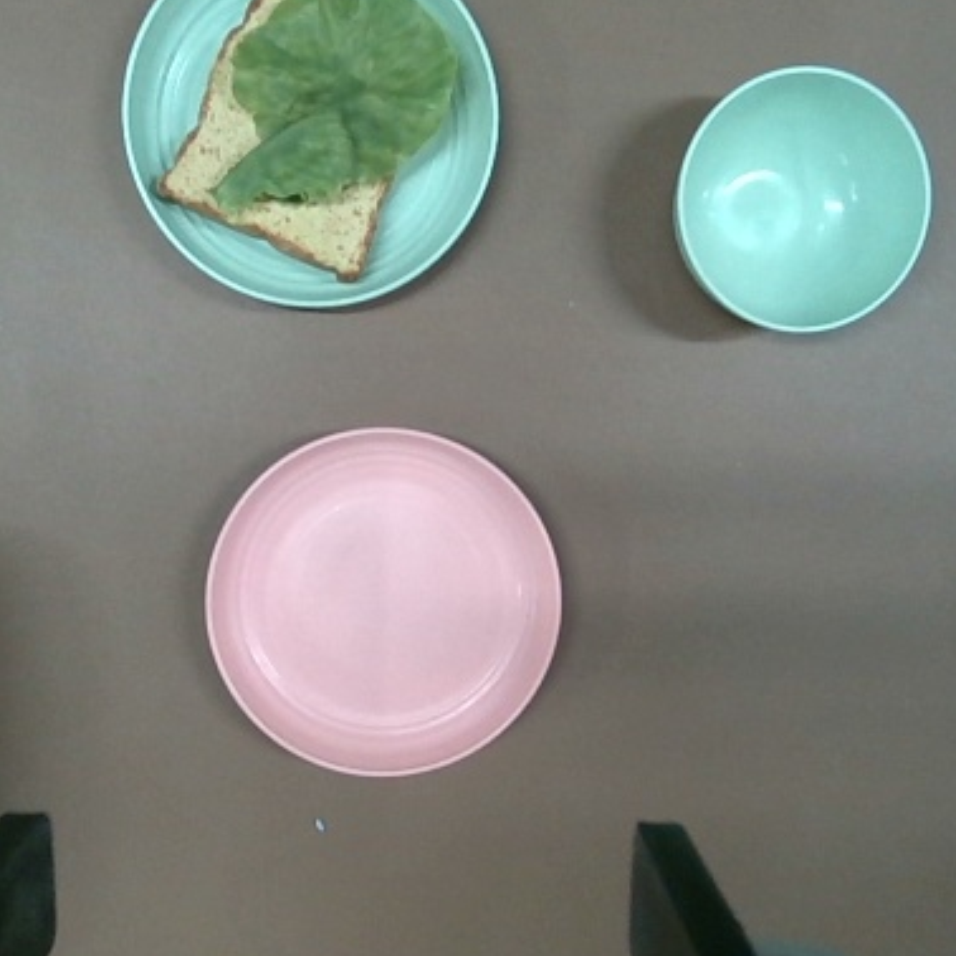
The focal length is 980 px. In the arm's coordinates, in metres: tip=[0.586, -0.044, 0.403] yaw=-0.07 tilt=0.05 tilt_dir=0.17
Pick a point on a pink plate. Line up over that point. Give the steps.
Pink plate: at (385, 593)
Where the gripper would land: (357, 559)
Error right in the picture ≈ 0.015 m
Error up in the picture ≈ -0.020 m
Picture right, in the arm's axes = (cos(yaw), sin(yaw)) = (cos(-0.07), sin(-0.07)) = (0.998, -0.070)
Picture up, in the arm's axes = (-sin(yaw), cos(yaw)) = (0.070, 0.998)
Move = error right × picture right + error up × picture up = 0.015 × (0.998, -0.070) + (-0.020) × (0.070, 0.998) = (0.014, -0.021) m
New position = tip + move = (0.586, -0.044) + (0.014, -0.021) = (0.600, -0.065) m
Length of the move = √(0.014² + (-0.021)²) = 0.025 m
Lined up before the move (within 0.02 m)? 0.025 ≥ 0.02, so no
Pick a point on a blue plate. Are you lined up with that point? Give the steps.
Blue plate: at (436, 196)
Where the gripper would land: (357, 559)
Error right in the picture ≈ 0.047 m
Error up in the picture ≈ 0.203 m
Picture right, in the arm's axes = (cos(yaw), sin(yaw)) = (cos(-0.07), sin(-0.07)) = (0.998, -0.070)
Picture up, in the arm's axes = (-sin(yaw), cos(yaw)) = (0.070, 0.998)
Move = error right × picture right + error up × picture up = 0.047 × (0.998, -0.070) + 0.203 × (0.070, 0.998) = (0.061, 0.199) m
New position = tip + move = (0.586, -0.044) + (0.061, 0.199) = (0.647, 0.155) m
Length of the move = √(0.061² + 0.199²) = 0.208 m
Lined up (within 0.02 m)? 0.208 ≥ 0.02, so no
